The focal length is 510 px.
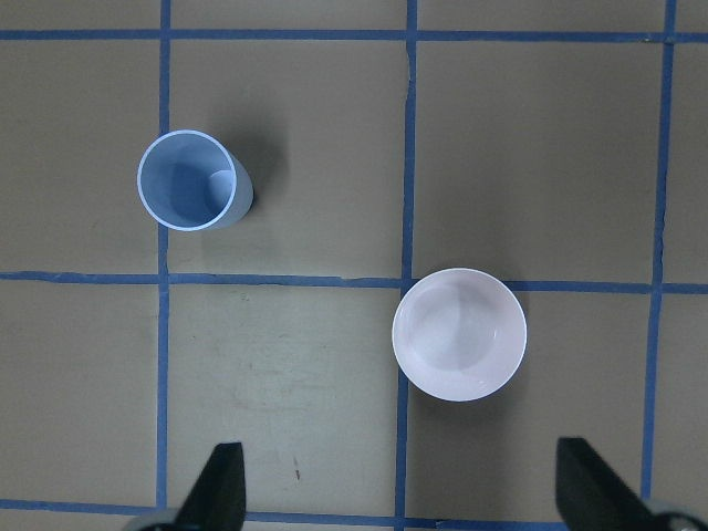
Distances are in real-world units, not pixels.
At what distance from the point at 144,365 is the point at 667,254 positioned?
51.9 centimetres

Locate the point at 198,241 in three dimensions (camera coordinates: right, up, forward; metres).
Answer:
(-0.155, 0.025, 0.504)

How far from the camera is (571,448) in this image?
136 mm

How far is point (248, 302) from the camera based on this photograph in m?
0.50

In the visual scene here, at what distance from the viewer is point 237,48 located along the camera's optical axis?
0.49 m

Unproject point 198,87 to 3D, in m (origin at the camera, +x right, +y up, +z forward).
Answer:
(-0.153, 0.174, 0.497)

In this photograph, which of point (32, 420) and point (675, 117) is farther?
point (32, 420)

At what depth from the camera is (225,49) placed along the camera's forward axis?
49.4cm

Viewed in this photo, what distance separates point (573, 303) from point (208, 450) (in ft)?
1.26

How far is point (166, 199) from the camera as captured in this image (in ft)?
1.46

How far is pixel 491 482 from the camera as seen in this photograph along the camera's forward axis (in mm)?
502

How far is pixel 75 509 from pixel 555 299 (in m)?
0.52

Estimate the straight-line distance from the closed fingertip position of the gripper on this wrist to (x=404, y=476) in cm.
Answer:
37.6

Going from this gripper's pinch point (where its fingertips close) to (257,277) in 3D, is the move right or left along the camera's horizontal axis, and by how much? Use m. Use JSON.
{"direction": "left", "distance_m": 0.110}

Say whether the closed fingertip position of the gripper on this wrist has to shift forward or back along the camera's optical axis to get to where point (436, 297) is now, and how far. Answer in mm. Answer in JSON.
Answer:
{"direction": "forward", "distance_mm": 332}

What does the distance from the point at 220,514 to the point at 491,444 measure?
42.7 cm

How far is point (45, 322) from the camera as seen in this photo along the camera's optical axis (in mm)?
511

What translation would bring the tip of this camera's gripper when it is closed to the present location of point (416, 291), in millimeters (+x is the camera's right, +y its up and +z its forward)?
(43, 35, 313)

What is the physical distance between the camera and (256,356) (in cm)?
50.5

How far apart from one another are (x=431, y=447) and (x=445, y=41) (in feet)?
1.28

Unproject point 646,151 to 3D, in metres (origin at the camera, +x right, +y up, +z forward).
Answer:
(0.274, 0.110, 0.484)

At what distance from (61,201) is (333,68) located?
29.8cm

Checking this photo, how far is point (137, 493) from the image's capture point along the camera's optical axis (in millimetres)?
515
